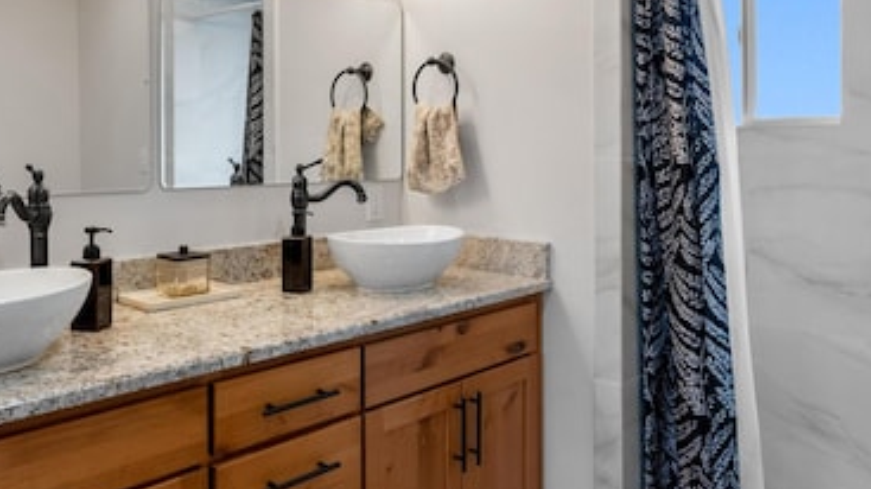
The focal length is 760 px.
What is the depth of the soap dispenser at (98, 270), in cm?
167.5
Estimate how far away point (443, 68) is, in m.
2.564
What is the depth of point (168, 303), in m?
1.913
